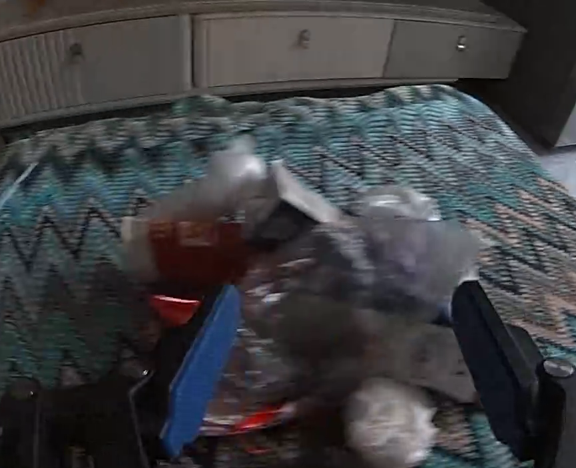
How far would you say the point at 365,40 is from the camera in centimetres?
109.2

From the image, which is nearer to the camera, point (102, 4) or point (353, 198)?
point (353, 198)

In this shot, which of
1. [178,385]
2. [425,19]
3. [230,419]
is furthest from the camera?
[425,19]

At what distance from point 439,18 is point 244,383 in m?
1.270

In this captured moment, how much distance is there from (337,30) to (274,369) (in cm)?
107.6

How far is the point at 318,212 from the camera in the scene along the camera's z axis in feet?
0.726

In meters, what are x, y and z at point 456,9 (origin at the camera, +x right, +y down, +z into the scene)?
(0.531, -0.717, 1.090)

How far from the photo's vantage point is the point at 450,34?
1.141 m

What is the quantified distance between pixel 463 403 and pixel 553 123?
4.540 feet

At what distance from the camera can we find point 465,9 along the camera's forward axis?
1115 mm

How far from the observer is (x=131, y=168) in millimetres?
347

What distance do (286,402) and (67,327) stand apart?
0.156 meters

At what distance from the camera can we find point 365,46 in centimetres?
111.2

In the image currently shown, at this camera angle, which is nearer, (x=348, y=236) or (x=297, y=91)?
(x=348, y=236)

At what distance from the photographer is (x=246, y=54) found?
1034mm

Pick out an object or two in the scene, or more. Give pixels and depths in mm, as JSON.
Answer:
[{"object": "zigzag tablecloth", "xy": [519, 184], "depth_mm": 377}]

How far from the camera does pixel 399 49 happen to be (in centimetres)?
114.8

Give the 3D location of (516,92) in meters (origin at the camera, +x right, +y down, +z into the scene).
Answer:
(0.883, -0.539, 1.341)
